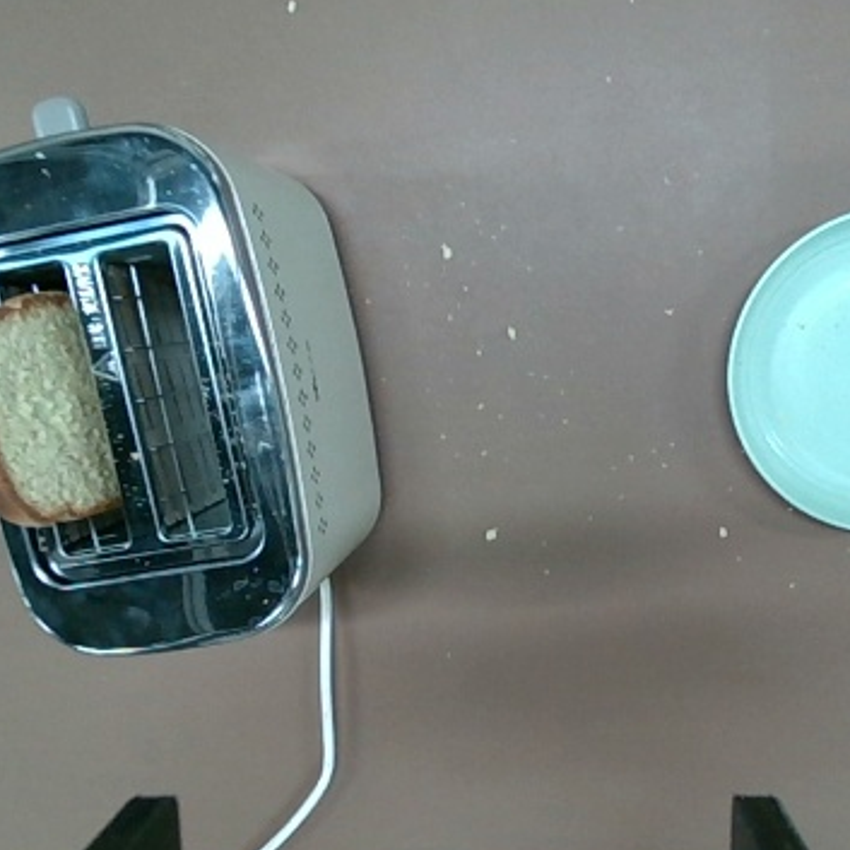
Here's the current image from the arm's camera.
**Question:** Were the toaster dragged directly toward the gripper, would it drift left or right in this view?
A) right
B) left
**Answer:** A)

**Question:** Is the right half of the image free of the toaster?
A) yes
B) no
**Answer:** A)

